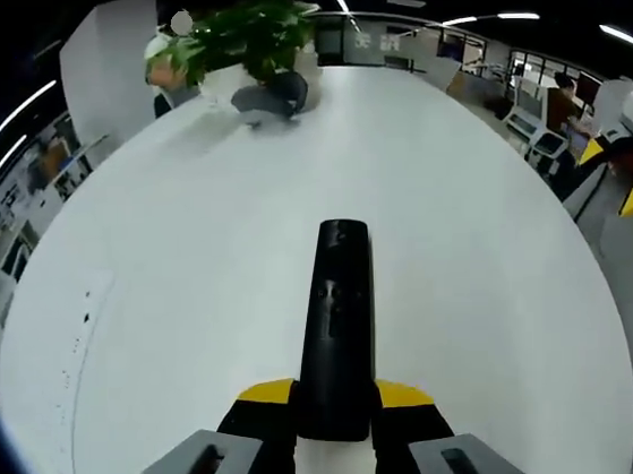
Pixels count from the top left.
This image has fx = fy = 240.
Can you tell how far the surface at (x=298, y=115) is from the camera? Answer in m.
0.424
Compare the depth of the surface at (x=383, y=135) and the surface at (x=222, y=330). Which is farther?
surface at (x=383, y=135)
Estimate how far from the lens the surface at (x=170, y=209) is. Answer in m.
0.253
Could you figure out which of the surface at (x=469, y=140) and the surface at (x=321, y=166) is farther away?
surface at (x=469, y=140)
